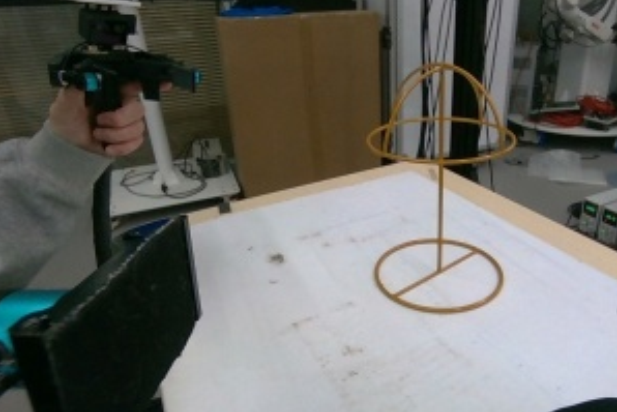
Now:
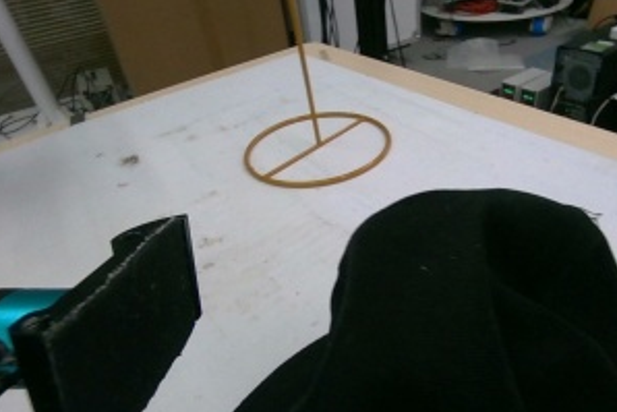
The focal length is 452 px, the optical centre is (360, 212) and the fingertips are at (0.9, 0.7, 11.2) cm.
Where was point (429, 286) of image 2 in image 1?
out of view
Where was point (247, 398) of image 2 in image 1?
out of view
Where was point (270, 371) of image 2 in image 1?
out of view
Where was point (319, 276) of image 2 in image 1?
[449, 402]
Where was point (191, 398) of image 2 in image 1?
out of view
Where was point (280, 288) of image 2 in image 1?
[416, 407]
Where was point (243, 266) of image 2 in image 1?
[382, 379]
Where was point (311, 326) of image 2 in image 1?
out of view
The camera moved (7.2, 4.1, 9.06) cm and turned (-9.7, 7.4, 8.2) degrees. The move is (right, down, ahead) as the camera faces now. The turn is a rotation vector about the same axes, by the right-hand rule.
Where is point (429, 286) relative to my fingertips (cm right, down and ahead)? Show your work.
Same point in image 1: out of view, so can't triangulate
Depth ≈ 8.6 cm
Right of the camera = (x − centre x) × depth ÷ focal length = (429 − 360) × 8.6 ÷ 452 = 1.3 cm
Down from the camera = (y − centre y) × depth ÷ focal length = (286 − 212) × 8.6 ÷ 452 = 1.4 cm
Offset = (right, down, depth) − fingertips = (1.3, 1.4, 8.6) − (0.9, 0.7, 11.2) = (0.4, 0.7, -2.6) cm
Between the fingers? maybe
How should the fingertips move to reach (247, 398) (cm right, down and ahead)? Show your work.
Same point in image 1: out of view, so can't triangulate
Depth ≈ 23.1 cm
Right of the camera = (x − centre x) × depth ÷ focal length = (247 − 360) × 23.1 ÷ 452 = -5.8 cm
Down from the camera = (y − centre y) × depth ÷ focal length = (398 − 212) × 23.1 ÷ 452 = 9.5 cm
Offset = (right, down, depth) − fingertips = (-5.8, 9.5, 23.1) − (0.9, 0.7, 11.2) = (-6.7, 8.8, 11.9) cm
Between the fingers? no
